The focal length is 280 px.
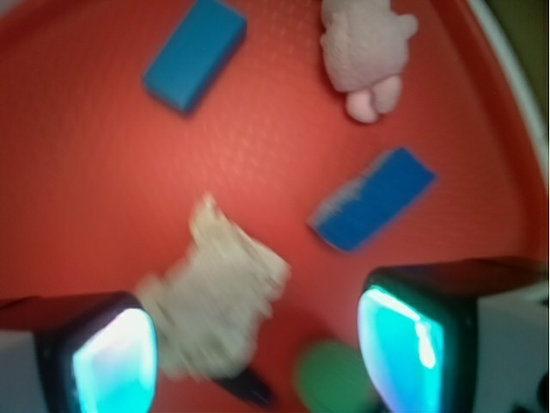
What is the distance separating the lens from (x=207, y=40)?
5.80 inches

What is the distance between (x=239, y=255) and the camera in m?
0.143

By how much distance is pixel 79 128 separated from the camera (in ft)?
0.512

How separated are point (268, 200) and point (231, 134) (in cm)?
4.3

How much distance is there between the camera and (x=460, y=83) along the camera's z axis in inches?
6.82

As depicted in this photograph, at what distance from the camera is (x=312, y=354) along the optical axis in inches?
6.07

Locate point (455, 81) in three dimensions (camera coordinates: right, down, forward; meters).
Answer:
(0.126, -0.084, 0.173)

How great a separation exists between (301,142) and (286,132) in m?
0.010

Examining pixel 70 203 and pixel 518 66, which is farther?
pixel 518 66

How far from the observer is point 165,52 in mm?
147

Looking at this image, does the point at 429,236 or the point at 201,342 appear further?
the point at 429,236

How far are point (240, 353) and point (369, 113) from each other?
0.146 meters

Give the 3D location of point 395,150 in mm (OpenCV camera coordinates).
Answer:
(75, -34, 156)

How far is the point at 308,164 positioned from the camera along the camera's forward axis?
0.167 metres

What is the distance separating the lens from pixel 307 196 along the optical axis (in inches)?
6.58

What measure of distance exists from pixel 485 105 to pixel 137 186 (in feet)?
0.738

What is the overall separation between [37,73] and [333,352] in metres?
0.231

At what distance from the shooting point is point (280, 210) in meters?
0.166

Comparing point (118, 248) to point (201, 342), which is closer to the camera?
point (201, 342)

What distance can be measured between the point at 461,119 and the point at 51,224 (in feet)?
0.853

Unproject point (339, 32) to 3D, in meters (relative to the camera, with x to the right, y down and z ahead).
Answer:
(0.040, -0.090, 0.138)
